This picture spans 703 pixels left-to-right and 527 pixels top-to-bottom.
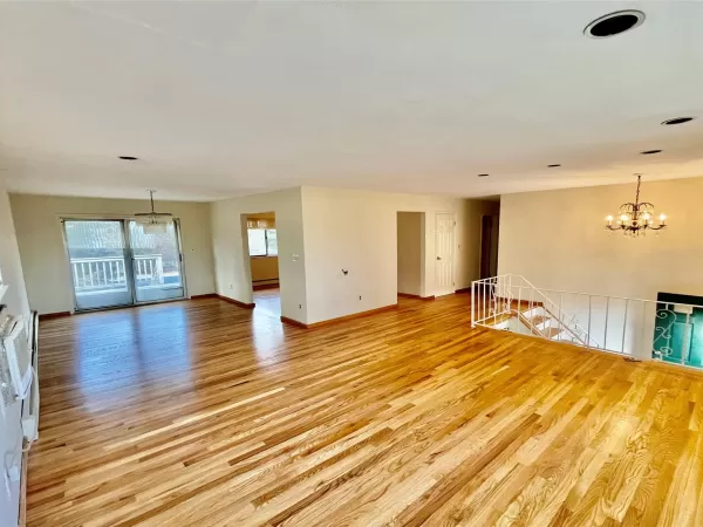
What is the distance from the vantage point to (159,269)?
8120mm

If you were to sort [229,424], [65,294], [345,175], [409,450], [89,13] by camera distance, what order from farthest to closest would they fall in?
[65,294] > [345,175] > [229,424] > [409,450] > [89,13]

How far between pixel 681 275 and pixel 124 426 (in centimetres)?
749

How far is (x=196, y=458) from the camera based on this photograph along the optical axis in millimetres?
2514

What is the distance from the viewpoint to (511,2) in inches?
40.1

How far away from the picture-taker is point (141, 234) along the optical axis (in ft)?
25.5

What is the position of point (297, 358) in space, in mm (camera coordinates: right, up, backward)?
(-670, -1198, -4306)

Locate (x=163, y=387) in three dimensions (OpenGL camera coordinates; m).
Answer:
(-1.97, -1.30, -3.69)

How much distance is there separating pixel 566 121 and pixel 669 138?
1.21m

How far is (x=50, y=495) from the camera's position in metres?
2.23

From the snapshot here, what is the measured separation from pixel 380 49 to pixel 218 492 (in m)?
2.60

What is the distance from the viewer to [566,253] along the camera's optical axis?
20.5ft

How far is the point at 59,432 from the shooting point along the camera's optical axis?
293cm

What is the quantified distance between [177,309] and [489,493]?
6.91 metres

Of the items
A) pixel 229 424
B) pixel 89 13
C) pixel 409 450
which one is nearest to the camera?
pixel 89 13

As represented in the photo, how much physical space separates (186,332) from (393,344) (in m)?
3.40

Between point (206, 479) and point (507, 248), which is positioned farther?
point (507, 248)

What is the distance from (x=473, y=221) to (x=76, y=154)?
299 inches

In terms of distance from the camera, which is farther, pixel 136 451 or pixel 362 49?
pixel 136 451

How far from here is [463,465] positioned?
2.29 metres

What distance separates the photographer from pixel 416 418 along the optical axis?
2.86 meters

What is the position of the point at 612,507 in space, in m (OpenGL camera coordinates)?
(1.51, -1.41, -1.89)
